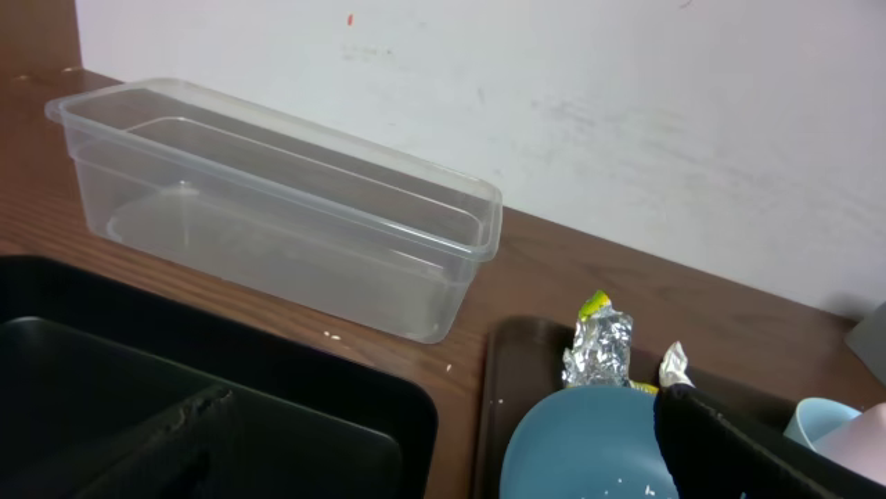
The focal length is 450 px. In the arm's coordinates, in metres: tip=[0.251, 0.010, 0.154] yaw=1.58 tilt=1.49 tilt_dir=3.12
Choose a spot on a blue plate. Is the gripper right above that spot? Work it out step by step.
Blue plate: pixel (583, 452)
Spot straight below the gripper: below the image
Offset right in the image ≈ 0.137 m
Offset up in the image ≈ 0.113 m
Image right, in the arm's axes = (cos(yaw), sin(yaw)) = (cos(1.58), sin(1.58)) = (-0.009, 1.000)
Image up, in the arm's axes = (-sin(yaw), cos(yaw)) = (-1.000, -0.009)
Move = offset right × image right + offset up × image up = 0.137 × (-0.009, 1.000) + 0.113 × (-1.000, -0.009) = (-0.114, 0.136) m
Goal = tip + move = (0.251, 0.010) + (-0.114, 0.136) = (0.137, 0.146) m
Length of the move = √((-0.114)² + 0.136²) = 0.177 m
Lined up (within 0.02 m)? 0.177 ≥ 0.02, so no
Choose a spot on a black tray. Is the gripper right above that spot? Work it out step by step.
Black tray: pixel (112, 352)
Spot straight below the gripper: below the image
Offset right in the image ≈ -0.157 m
Offset up in the image ≈ 0.132 m
Image right, in the arm's axes = (cos(yaw), sin(yaw)) = (cos(1.58), sin(1.58)) = (-0.009, 1.000)
Image up, in the arm's axes = (-sin(yaw), cos(yaw)) = (-1.000, -0.009)
Move = offset right × image right + offset up × image up = -0.157 × (-0.009, 1.000) + 0.132 × (-1.000, -0.009) = (-0.131, -0.158) m
Goal = tip + move = (0.251, 0.010) + (-0.131, -0.158) = (0.120, -0.148) m
Length of the move = √((-0.131)² + (-0.158)²) = 0.205 m
Lined up (within 0.02 m)? 0.205 ≥ 0.02, so no
